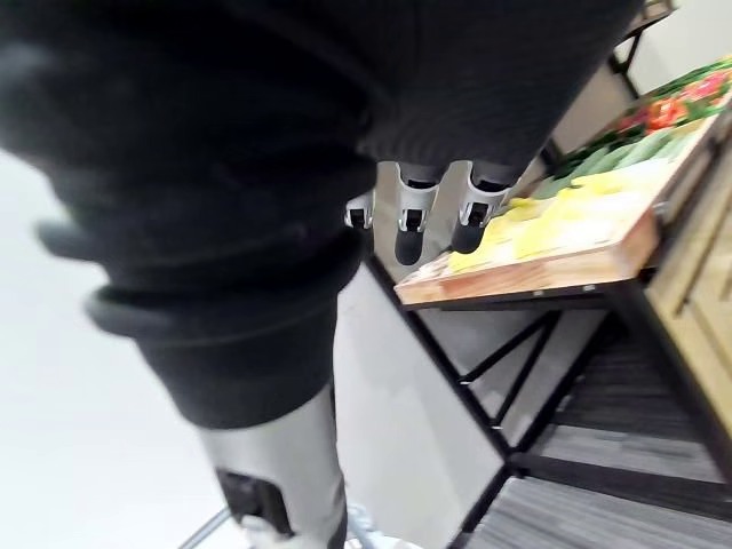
In camera coordinates, the surface at (249, 466) has a depth of 84 mm.
The surface at (419, 177) appears at a camera distance of 148 mm.
The surface at (286, 434) lies at roughly 84 mm from the camera.
In camera coordinates, the surface at (275, 351) has a depth of 73 mm.
The distance between the camera and the surface at (549, 272) comes out to 481 mm.
Weighing the surface at (289, 265) against the surface at (641, 265) for camera distance, the nearer is the surface at (289, 265).
